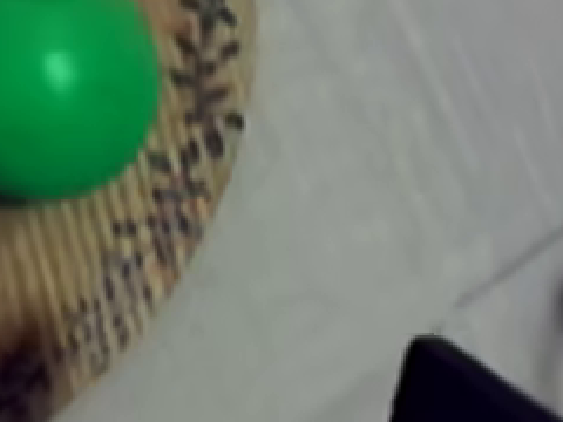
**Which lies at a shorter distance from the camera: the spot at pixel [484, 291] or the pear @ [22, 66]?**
the pear @ [22, 66]

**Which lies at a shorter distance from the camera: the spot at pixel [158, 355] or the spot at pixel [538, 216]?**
the spot at pixel [158, 355]

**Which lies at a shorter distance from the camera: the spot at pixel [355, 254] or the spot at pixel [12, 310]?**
the spot at pixel [12, 310]

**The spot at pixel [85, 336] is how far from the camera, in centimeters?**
27.5 cm

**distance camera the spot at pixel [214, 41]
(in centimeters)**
30.1 cm

